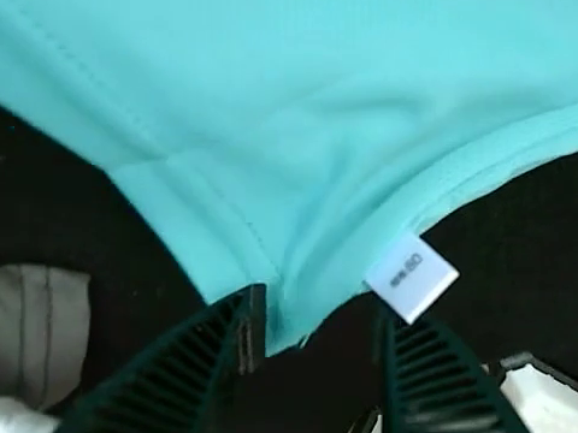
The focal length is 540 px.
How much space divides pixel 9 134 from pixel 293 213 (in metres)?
0.069

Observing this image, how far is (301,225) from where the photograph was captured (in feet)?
0.478

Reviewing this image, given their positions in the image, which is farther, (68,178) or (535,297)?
(535,297)

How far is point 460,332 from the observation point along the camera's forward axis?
204 mm

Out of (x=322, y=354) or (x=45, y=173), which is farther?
(x=322, y=354)

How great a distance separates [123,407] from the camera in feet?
0.290

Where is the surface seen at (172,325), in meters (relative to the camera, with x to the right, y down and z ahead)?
(-0.036, 0.034, 0.174)

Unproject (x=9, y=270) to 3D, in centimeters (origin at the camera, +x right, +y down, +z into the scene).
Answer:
(-7.2, 1.4, 14.5)

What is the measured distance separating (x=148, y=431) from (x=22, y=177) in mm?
76

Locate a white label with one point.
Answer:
(413, 278)

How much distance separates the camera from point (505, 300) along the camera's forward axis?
196mm

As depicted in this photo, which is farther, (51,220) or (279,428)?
(279,428)

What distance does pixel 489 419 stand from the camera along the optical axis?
0.083 meters

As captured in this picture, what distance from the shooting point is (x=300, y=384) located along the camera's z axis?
20.5 cm

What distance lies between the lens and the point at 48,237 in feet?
0.479

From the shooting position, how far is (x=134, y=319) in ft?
0.556

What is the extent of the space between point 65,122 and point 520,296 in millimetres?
162

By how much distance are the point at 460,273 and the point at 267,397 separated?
0.086 metres
